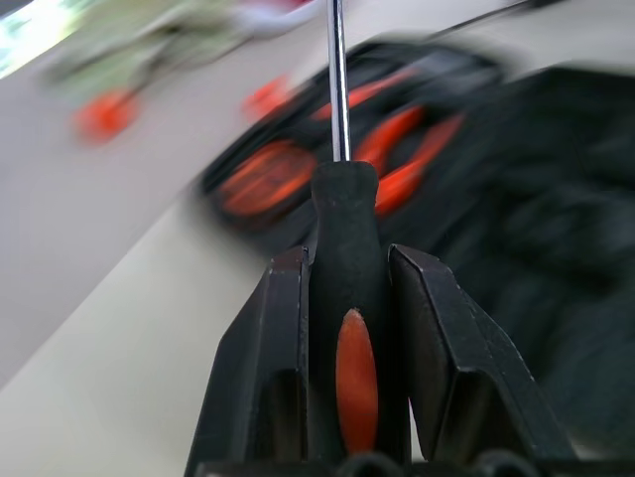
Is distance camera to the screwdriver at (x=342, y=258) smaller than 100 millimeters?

yes

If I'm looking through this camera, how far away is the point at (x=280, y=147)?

266 millimeters

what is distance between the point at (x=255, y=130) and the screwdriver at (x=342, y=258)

217 millimeters

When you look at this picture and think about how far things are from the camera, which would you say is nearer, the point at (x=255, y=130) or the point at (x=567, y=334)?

the point at (x=567, y=334)

